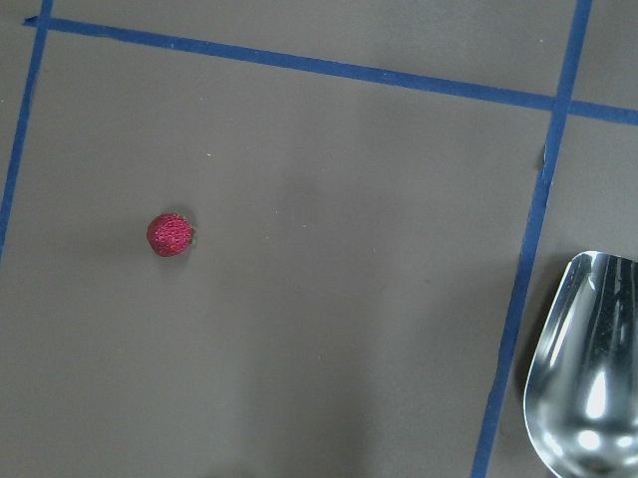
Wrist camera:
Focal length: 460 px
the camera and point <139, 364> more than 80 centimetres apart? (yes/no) no
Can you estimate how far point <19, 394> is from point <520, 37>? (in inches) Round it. approx. 18 inches
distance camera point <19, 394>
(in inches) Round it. approx. 15 inches
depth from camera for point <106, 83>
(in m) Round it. approx. 0.36 metres
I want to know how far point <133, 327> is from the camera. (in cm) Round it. approx. 36 centimetres
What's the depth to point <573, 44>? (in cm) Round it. approx. 32 centimetres
